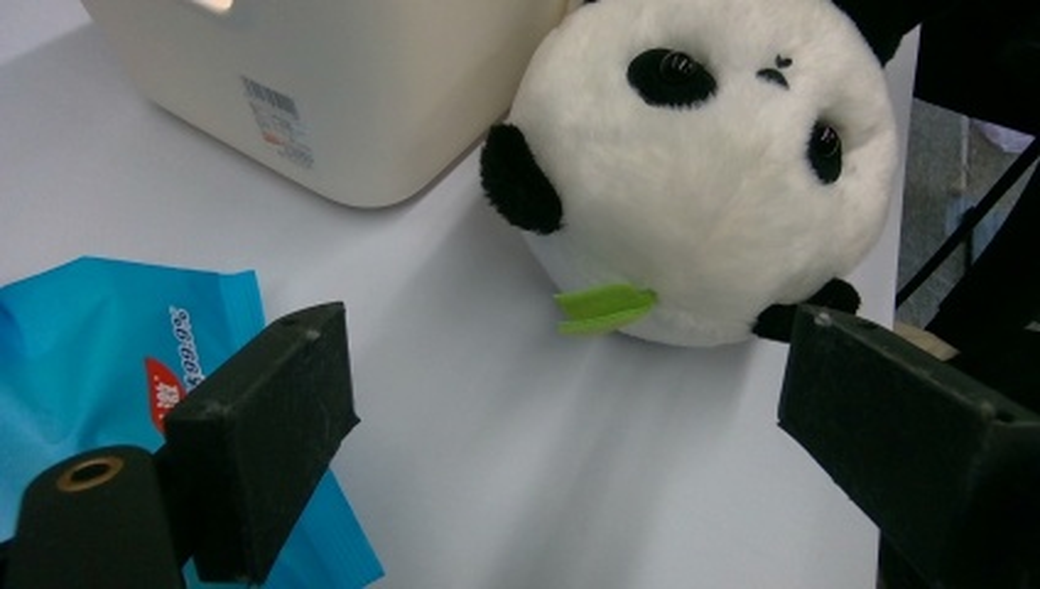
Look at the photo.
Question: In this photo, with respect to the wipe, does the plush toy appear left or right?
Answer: Right.

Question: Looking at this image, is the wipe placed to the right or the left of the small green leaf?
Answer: Left.

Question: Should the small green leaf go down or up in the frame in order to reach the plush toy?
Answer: Up.

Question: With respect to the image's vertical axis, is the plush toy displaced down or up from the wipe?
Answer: Up.

